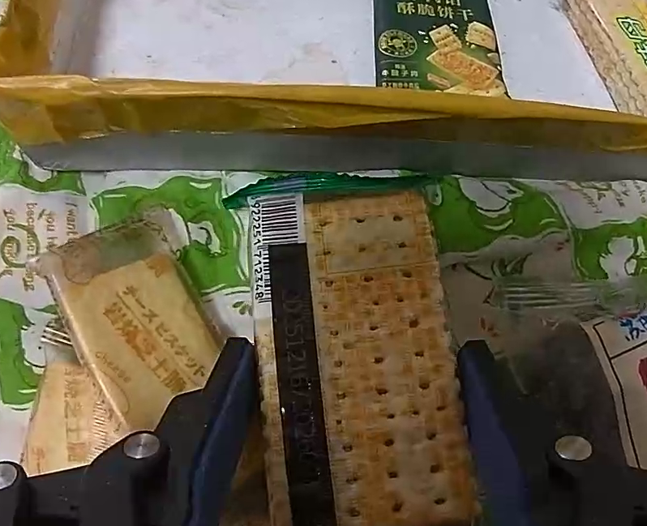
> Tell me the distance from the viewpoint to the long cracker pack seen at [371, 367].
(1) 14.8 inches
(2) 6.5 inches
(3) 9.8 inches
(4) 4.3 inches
4
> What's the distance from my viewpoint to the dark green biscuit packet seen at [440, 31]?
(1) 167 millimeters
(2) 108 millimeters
1
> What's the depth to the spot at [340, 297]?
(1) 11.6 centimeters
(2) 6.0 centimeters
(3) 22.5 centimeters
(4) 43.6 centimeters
1
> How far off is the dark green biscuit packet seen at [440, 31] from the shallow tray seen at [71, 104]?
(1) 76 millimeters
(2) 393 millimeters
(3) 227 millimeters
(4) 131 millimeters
4
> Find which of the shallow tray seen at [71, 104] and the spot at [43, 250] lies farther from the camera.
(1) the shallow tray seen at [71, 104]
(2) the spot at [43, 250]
2
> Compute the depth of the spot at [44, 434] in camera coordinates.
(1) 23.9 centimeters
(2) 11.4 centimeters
2
